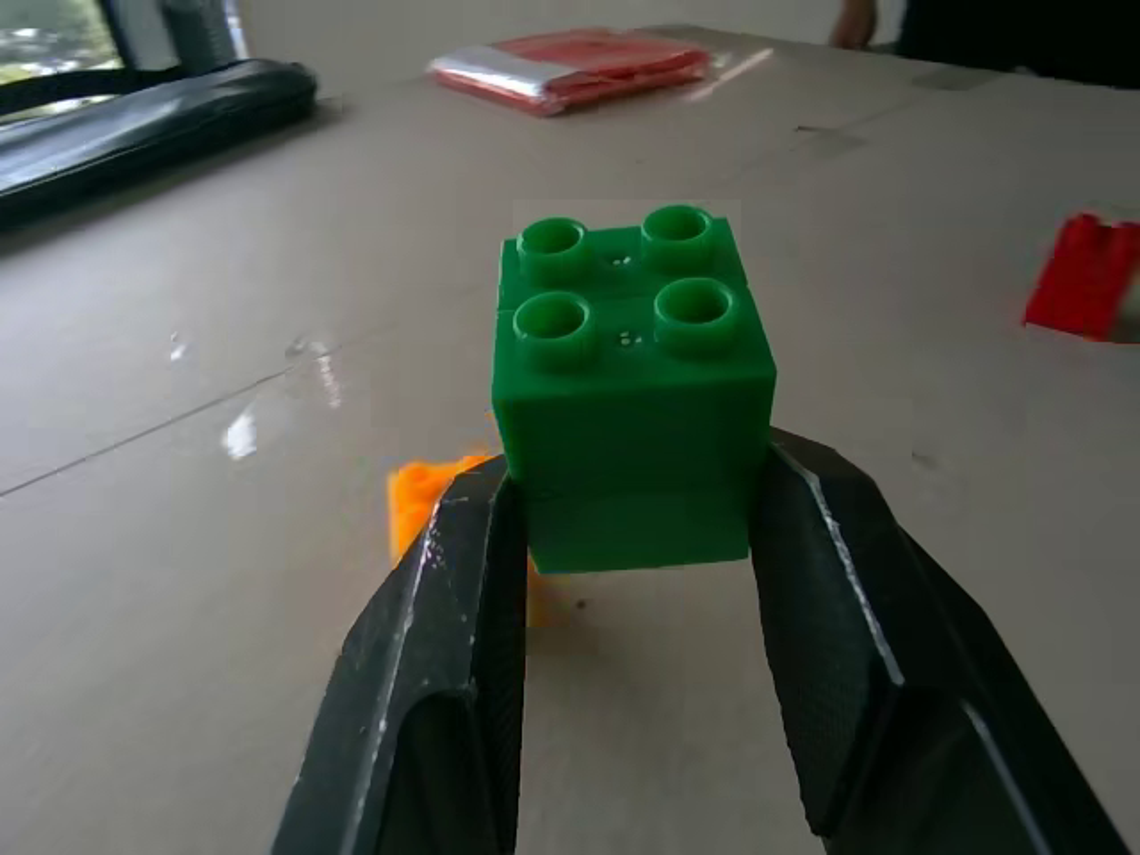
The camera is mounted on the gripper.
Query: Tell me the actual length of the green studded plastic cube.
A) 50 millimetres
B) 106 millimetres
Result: A)
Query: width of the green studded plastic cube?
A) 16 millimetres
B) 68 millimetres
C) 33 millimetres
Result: C)
